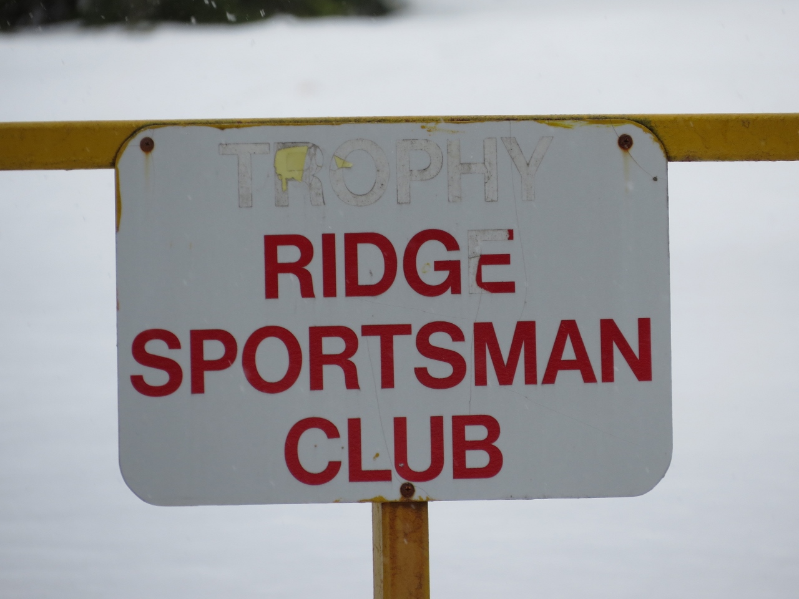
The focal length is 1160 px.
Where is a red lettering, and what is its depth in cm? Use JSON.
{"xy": [440, 355], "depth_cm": 95.9}
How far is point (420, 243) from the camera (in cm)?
96.6
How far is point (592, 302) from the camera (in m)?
0.967
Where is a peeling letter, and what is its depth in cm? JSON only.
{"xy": [345, 165], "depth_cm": 96.5}
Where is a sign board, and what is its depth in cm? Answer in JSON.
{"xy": [392, 311], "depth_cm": 96.1}
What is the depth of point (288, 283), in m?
0.962
